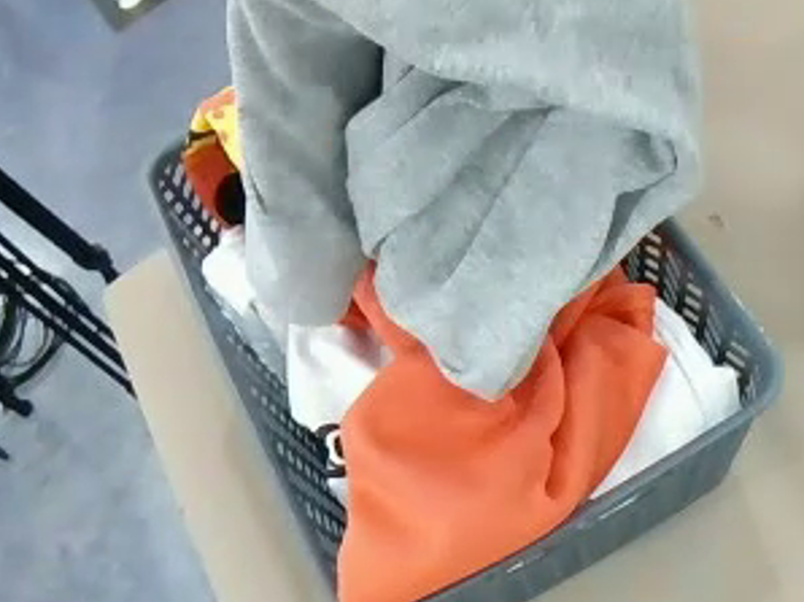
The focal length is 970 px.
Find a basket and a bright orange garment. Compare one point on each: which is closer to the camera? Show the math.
Basket: at (710, 319), depth ≈ 44.4 cm
Bright orange garment: at (457, 476), depth ≈ 38.9 cm
Compare the depths: 38.9 < 44.4
Answer: bright orange garment
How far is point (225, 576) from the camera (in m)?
0.553
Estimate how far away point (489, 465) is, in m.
0.393
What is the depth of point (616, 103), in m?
0.312
